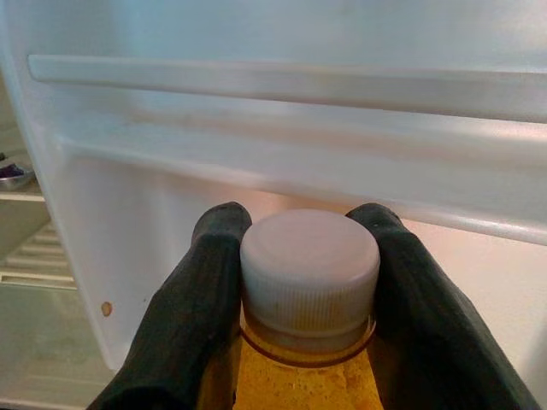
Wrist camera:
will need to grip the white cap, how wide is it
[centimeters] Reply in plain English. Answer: 2.5 centimetres or so.
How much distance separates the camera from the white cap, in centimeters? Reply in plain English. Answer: Maybe 6.5 centimetres.
